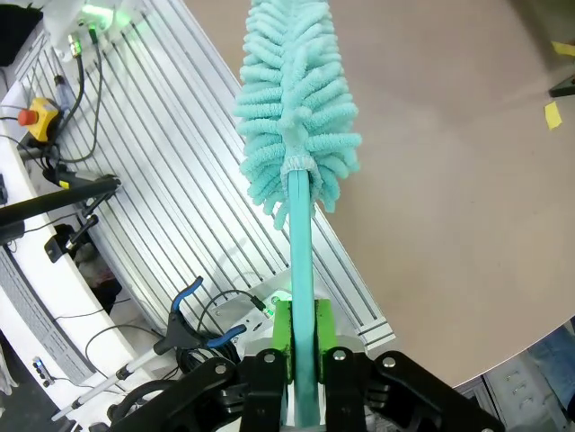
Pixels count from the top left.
**Question:** In this picture, how far from the camera is the surface at (337, 81)? Roughly is fine.
**Answer:** 15 centimetres

**Question:** In this picture, how far from the camera is the surface at (381, 255)? Roughly is fine.
**Answer:** 41 centimetres

**Question:** In this picture, how far from the camera is the surface at (167, 70)? Roughly is fine.
**Answer:** 53 centimetres

**Question:** In this picture, how far from the camera is the surface at (146, 254)? Roughly is fine.
**Answer:** 64 centimetres

**Question:** In this picture, how far from the camera is the surface at (115, 68)? Roughly is fine.
**Answer:** 54 centimetres

**Question:** In this picture, how far from the camera is the surface at (184, 272)? Roughly is fine.
**Answer:** 64 centimetres

**Question:** How far does the camera sit from the surface at (312, 162)? Roughly is fine.
**Answer:** 14 centimetres

**Question:** What is the direct line distance between the surface at (312, 162) and the surface at (381, 255)? Roughly is fine.
**Answer:** 31 centimetres

